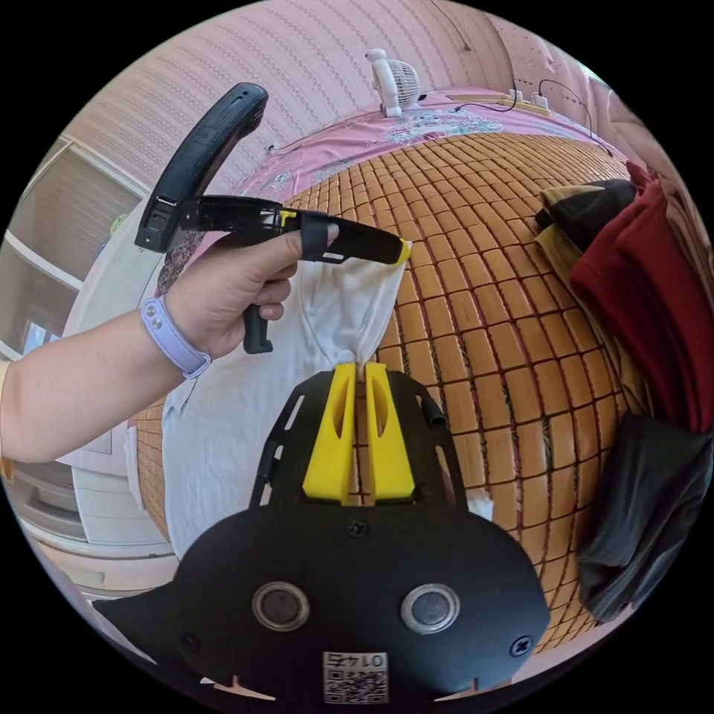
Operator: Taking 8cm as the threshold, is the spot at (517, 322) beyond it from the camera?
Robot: yes
